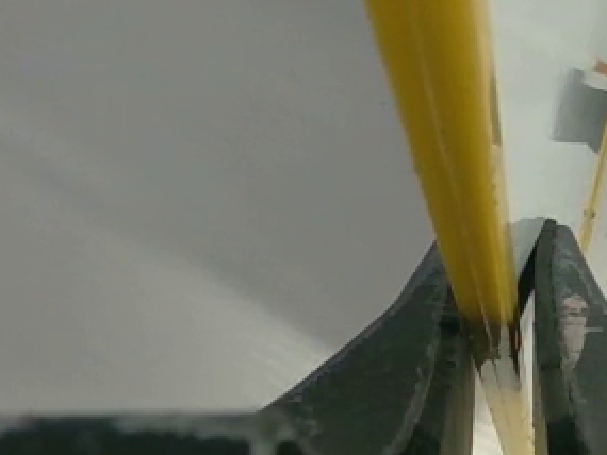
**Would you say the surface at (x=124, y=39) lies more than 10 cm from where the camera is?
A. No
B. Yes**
B

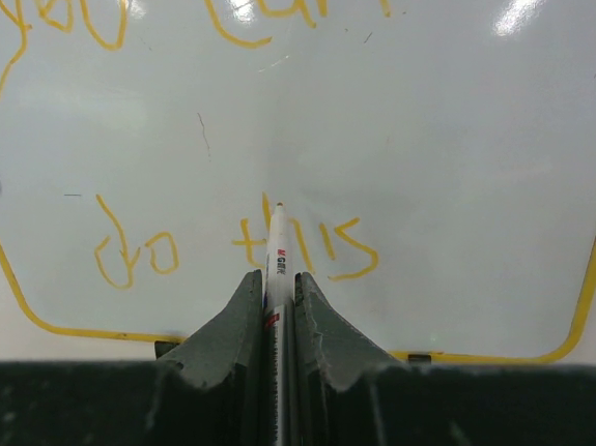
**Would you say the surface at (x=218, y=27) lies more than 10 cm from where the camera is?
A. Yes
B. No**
A

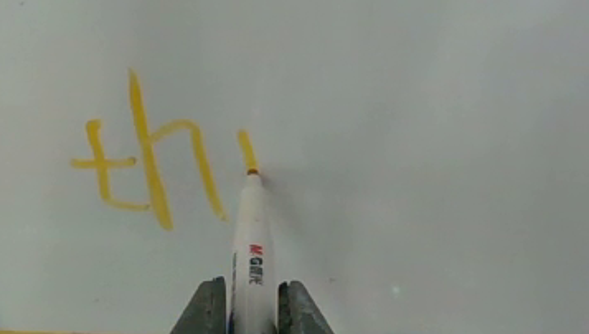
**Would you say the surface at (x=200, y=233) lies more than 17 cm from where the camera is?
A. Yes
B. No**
A

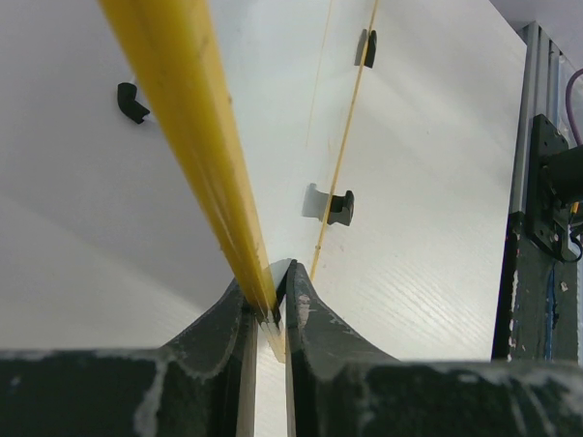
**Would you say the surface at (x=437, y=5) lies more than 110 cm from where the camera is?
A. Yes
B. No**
B

